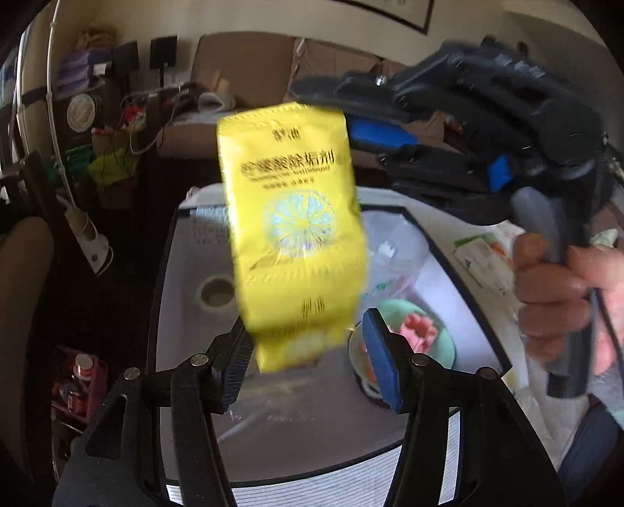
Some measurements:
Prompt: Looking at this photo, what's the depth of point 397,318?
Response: About 0.274 metres from the camera.

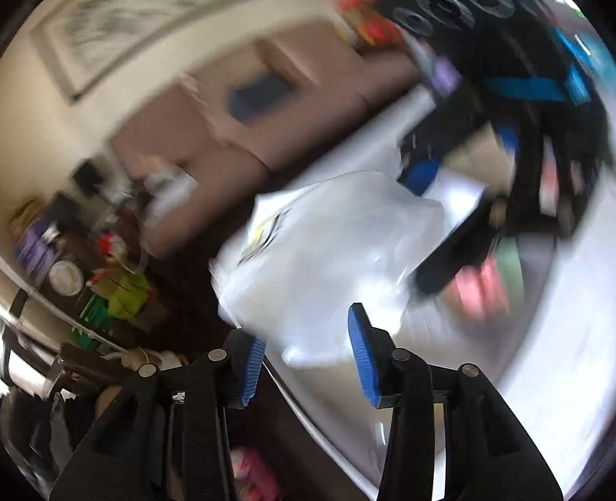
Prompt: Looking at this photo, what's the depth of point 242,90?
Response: About 1.057 metres from the camera.

